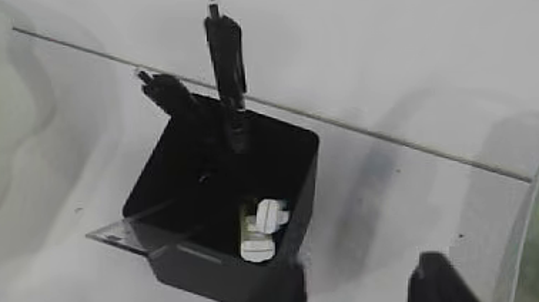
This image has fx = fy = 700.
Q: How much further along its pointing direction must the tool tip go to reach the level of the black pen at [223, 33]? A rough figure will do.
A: 20 centimeters
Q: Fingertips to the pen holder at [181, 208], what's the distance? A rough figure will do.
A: 25 centimeters
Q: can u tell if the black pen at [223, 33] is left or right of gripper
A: Left
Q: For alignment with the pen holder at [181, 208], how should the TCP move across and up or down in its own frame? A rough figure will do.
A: Left 8 centimeters, then down 11 centimeters
